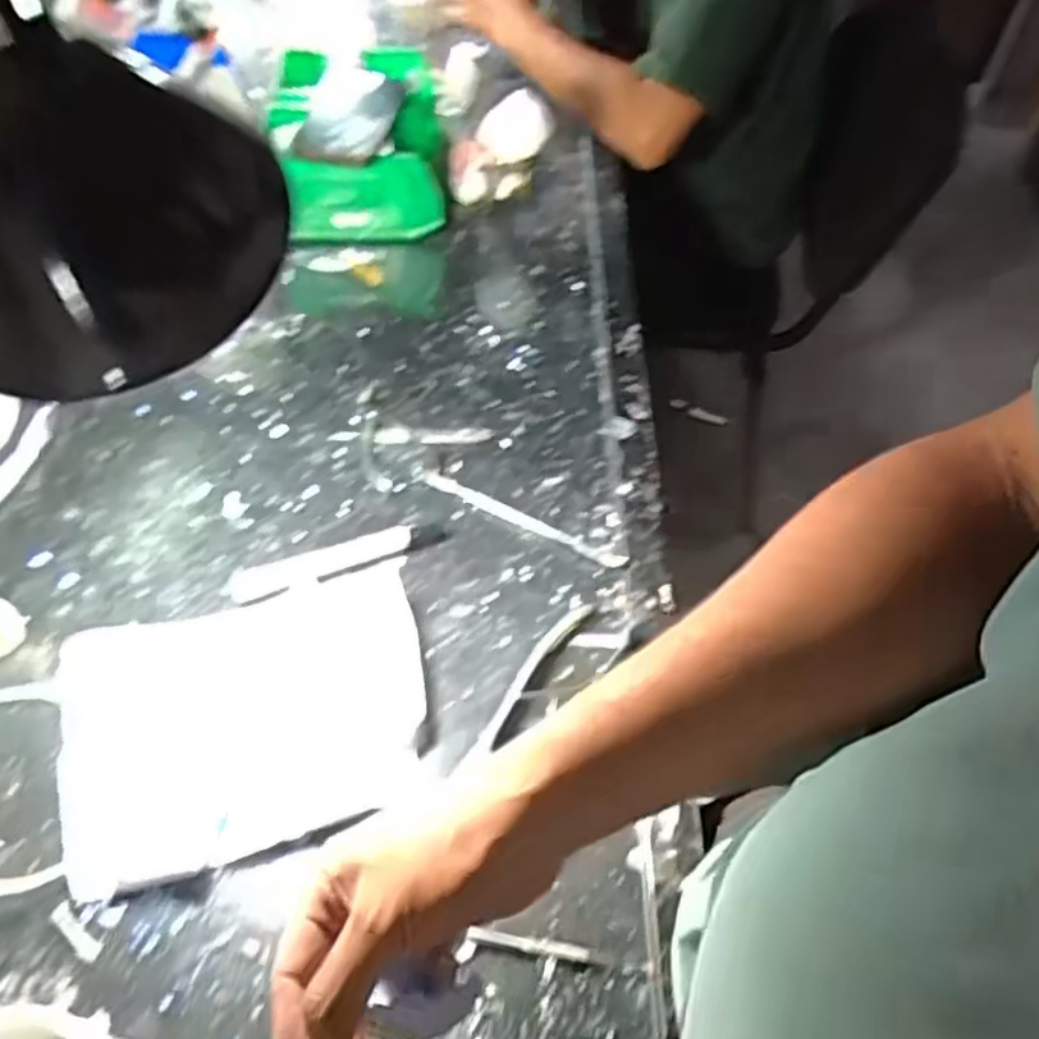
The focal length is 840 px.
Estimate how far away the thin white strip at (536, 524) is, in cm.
63.1
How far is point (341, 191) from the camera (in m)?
0.803
